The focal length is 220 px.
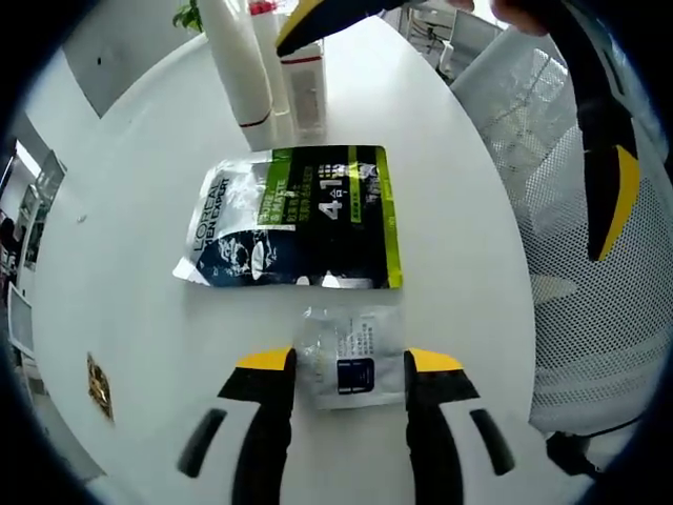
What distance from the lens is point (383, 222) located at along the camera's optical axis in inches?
5.93

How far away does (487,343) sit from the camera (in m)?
0.12

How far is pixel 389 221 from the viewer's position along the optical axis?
151 mm

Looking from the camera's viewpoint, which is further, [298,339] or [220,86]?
[220,86]

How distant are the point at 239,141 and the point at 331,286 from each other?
0.17 metres

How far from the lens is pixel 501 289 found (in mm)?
135

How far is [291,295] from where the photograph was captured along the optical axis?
5.33 inches

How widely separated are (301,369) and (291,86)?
0.19 m

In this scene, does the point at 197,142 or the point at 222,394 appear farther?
the point at 197,142

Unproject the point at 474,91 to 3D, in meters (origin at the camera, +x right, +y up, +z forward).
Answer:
(0.181, 0.217, 0.197)

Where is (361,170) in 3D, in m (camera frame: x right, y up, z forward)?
(0.016, 0.063, 0.165)

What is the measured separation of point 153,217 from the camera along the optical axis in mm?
158

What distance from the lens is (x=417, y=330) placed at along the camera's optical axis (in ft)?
0.42

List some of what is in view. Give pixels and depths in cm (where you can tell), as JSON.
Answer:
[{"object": "small gold-brown scrap", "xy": [99, 385]}, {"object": "red-banded tube", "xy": [308, 89], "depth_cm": 12.7}, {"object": "tall white bottle", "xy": [238, 59]}, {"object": "small silver sachet", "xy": [346, 352], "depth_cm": 12.4}, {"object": "white round table", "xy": [127, 209]}, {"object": "clear red-capped bottle", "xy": [271, 69]}]

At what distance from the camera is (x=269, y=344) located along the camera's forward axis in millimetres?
125

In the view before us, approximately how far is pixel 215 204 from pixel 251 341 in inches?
4.31

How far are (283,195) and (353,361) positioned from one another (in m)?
0.12

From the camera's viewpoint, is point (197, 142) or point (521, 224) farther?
point (197, 142)
